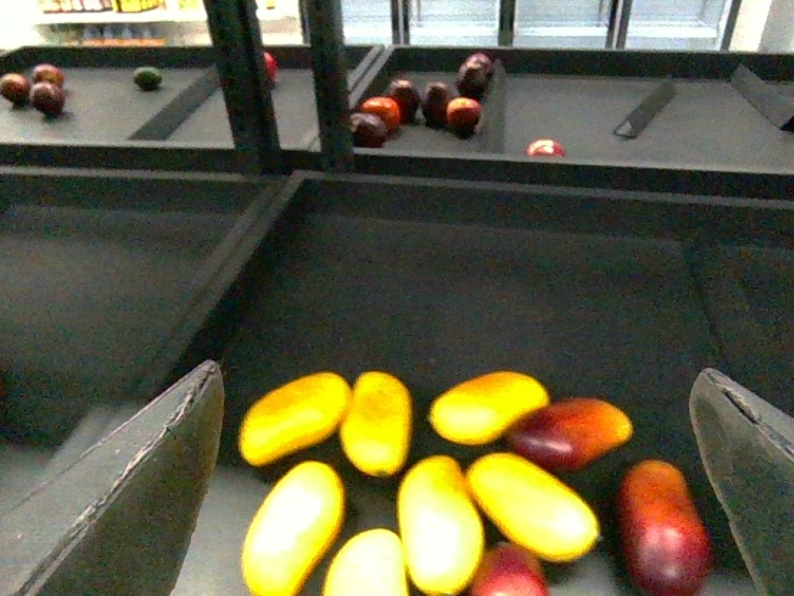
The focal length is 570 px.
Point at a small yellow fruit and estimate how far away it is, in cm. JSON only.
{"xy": [471, 415], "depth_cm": 53.5}
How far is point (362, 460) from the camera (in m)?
0.52
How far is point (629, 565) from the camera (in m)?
0.44
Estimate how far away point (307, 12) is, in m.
0.81
